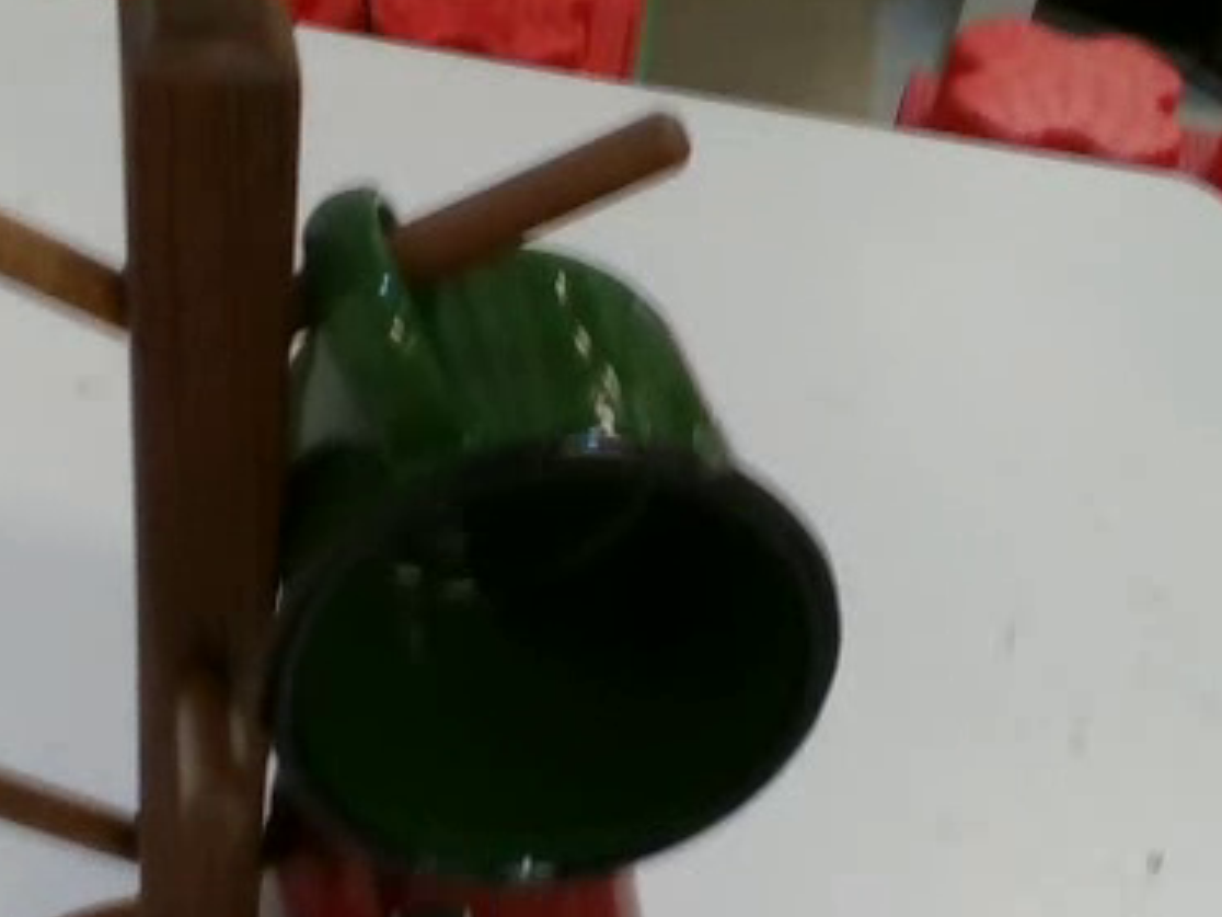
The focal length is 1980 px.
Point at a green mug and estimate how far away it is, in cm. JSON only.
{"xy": [560, 629], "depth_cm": 37.1}
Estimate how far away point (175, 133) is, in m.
0.253
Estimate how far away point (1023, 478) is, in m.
0.720
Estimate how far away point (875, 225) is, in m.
0.827
